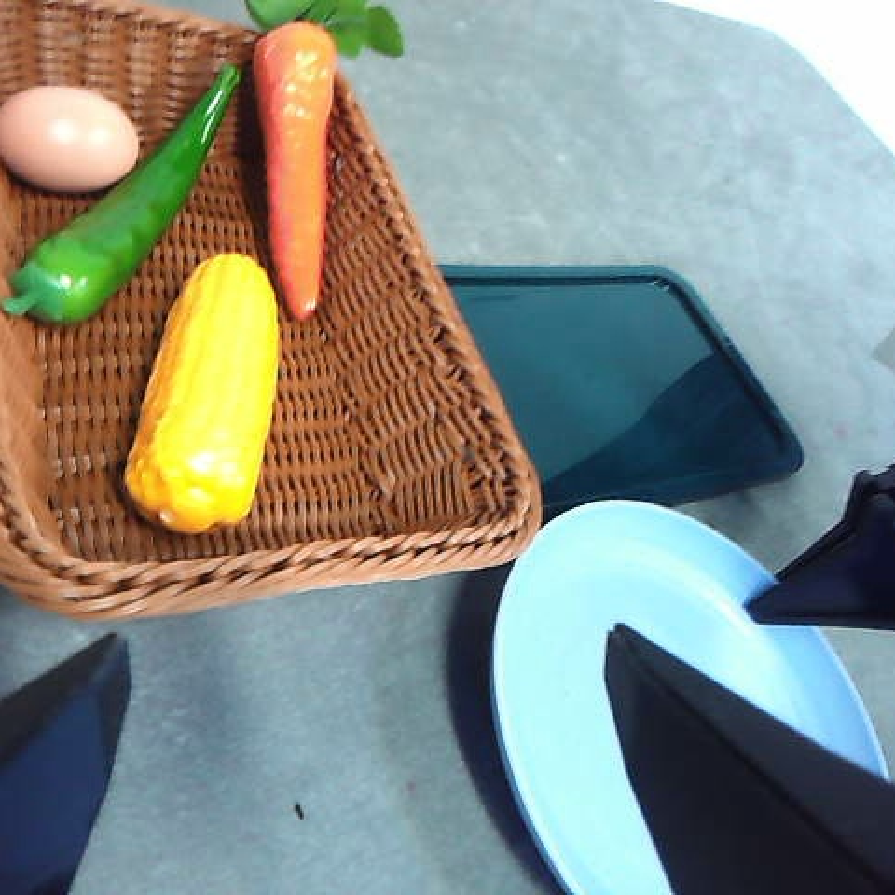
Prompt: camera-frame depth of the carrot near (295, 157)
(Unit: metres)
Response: 0.40 metres

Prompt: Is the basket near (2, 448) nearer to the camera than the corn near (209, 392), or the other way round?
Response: the basket

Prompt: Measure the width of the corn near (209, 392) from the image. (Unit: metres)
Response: 0.05 metres

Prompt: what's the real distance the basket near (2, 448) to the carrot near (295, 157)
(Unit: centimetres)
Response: 22 centimetres

